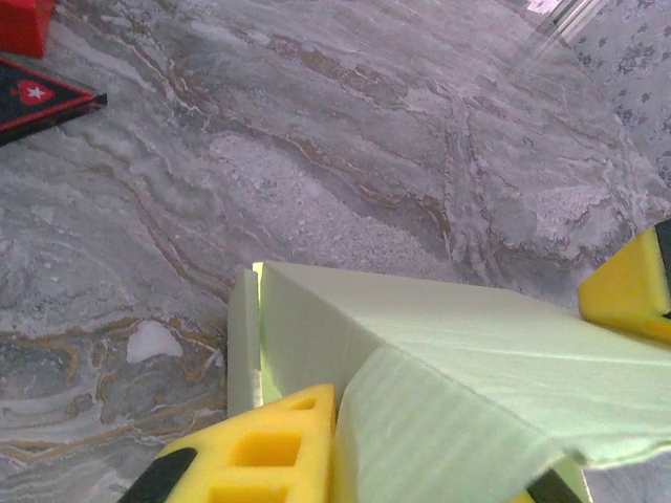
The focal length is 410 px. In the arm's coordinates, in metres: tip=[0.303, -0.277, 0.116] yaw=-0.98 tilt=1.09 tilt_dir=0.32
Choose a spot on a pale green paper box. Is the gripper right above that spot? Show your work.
Pale green paper box: pixel (451, 398)
Where the gripper would land: (346, 406)
Gap right in the image ≈ -0.005 m, ignoring height (the point only appears right of the landing spot because of the viewpoint)
Gap up in the image ≈ -0.007 m
Image right, in the arm's axes = (cos(yaw), sin(yaw)) = (cos(-0.98), sin(-0.98)) = (0.557, -0.830)
Image up, in the arm's axes = (-sin(yaw), cos(yaw)) = (0.830, 0.557)
Move = gap right * image right + gap up * image up = -0.005 * (0.557, -0.830) + (-0.007) * (0.830, 0.557) = (-0.009, 0.000) m
Target = tip + move = (0.303, -0.277) + (-0.009, 0.000) = (0.294, -0.277) m
Distance to move = sqrt((-0.009)^2 + 0.000^2) = 0.009 m
Lined up (within 0.02 m)? 0.009 < 0.02, so yes
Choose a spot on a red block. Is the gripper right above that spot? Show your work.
Red block: pixel (24, 18)
Where the gripper would land: (346, 406)
Gap right in the image ≈ -0.136 m
Gap up in the image ≈ 0.179 m
Image right, in the arm's axes = (cos(yaw), sin(yaw)) = (cos(-0.98), sin(-0.98)) = (0.557, -0.830)
Image up, in the arm's axes = (-sin(yaw), cos(yaw)) = (0.830, 0.557)
Move = gap right * image right + gap up * image up = -0.136 * (0.557, -0.830) + 0.179 * (0.830, 0.557) = (0.073, 0.213) m
Target = tip + move = (0.303, -0.277) + (0.073, 0.213) = (0.376, -0.064) m
Distance to move = sqrt(0.073^2 + 0.213^2) = 0.225 m
Lined up (within 0.02 m)? 0.225 >= 0.02, so no
